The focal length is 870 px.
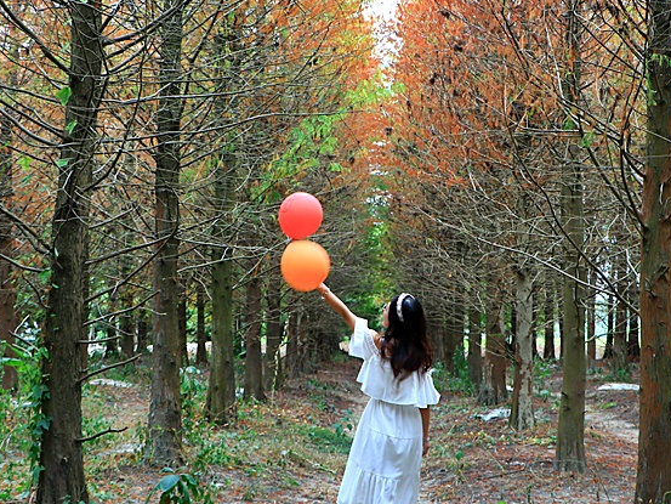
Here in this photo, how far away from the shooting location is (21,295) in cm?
1943

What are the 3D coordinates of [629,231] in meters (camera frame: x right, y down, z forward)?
(3.66, -0.26, 10.67)

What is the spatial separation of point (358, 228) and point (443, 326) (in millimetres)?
4974

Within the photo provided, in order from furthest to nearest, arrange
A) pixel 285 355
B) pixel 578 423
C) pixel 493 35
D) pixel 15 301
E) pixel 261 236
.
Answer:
1. pixel 285 355
2. pixel 15 301
3. pixel 261 236
4. pixel 578 423
5. pixel 493 35

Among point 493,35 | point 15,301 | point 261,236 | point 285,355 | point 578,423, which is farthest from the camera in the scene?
point 285,355

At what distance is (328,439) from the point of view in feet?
48.9

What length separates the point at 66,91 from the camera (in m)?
5.64

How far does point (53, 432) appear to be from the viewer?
6104mm

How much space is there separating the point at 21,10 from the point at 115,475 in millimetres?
4719

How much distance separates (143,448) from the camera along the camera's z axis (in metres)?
10.4

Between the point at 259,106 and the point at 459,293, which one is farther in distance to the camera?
the point at 459,293

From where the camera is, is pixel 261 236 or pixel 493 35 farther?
pixel 261 236

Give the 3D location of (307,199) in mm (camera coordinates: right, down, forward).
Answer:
(-195, -373, 6246)

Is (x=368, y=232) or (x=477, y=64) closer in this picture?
(x=477, y=64)

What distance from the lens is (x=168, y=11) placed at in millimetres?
5827

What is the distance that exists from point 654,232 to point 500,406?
12.6 meters

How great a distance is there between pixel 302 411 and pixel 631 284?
34.5 ft

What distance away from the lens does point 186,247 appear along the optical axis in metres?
12.5

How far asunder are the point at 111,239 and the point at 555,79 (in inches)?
338

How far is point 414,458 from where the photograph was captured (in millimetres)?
6365

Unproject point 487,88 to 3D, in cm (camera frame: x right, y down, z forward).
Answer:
(177, -191, 1003)

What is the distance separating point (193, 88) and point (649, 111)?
405 cm

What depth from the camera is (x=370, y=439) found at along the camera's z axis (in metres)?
6.39
